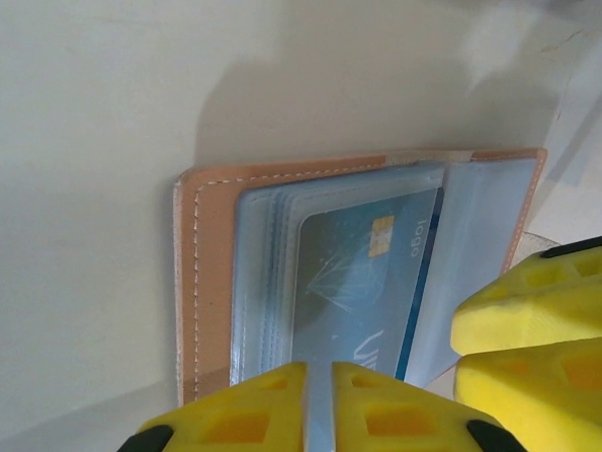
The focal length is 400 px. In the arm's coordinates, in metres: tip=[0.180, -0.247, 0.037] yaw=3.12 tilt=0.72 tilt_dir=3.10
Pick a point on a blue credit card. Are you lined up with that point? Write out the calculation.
Blue credit card: at (358, 286)
Spot straight below the gripper: (295, 360)
Error right in the image ≈ 0.021 m
Error up in the image ≈ 0.012 m
Image right, in the arm's axes = (cos(yaw), sin(yaw)) = (cos(3.12), sin(3.12)) = (-1.000, 0.022)
Image up, in the arm's axes = (-sin(yaw), cos(yaw)) = (-0.022, -1.000)
Move = error right × image right + error up × image up = 0.021 × (-1.000, 0.022) + 0.012 × (-0.022, -1.000) = (-0.021, -0.012) m
Goal = tip + move = (0.180, -0.247) + (-0.021, -0.012) = (0.159, -0.259) m
Length of the move = √((-0.021)² + (-0.012)²) = 0.024 m
Lined up (within 0.02 m)? 0.024 ≥ 0.02, so no
